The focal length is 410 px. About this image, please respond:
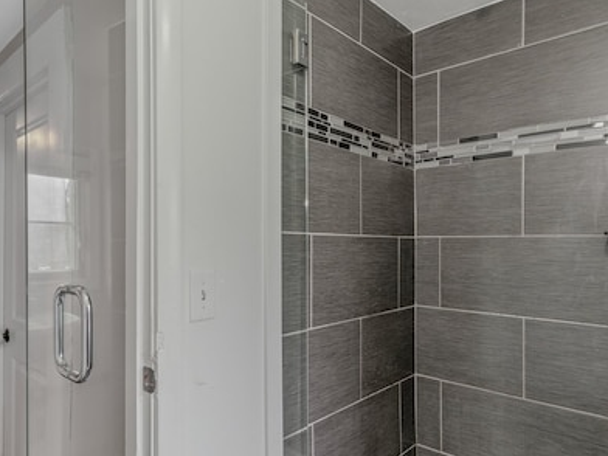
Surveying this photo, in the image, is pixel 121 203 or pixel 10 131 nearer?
pixel 121 203

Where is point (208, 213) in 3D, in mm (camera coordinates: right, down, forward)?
(-243, -36, 992)

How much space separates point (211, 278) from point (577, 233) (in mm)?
1380

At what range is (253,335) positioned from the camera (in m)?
1.12

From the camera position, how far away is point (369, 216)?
1684mm

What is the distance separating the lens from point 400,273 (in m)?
1.89

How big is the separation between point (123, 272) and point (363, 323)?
3.24 ft

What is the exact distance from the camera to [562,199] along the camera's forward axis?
169 cm

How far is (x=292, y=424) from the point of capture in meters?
1.27

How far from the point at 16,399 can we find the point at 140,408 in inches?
48.7

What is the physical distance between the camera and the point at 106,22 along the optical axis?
3.39ft

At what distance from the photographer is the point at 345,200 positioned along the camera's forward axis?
155 cm

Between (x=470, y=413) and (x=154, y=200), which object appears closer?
(x=154, y=200)

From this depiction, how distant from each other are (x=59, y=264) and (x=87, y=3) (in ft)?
2.45

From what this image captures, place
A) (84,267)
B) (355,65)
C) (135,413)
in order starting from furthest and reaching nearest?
1. (355,65)
2. (84,267)
3. (135,413)

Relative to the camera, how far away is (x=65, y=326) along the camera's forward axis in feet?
3.61

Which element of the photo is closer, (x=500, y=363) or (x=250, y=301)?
(x=250, y=301)

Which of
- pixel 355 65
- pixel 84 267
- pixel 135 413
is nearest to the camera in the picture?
pixel 135 413

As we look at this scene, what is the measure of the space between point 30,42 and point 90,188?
0.53m

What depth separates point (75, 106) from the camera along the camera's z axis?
109cm

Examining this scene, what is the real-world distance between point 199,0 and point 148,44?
187 mm

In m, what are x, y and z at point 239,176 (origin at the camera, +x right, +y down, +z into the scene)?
(-0.18, -0.14, 1.09)

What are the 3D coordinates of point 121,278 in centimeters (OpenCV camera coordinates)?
(-46, 13, 96)
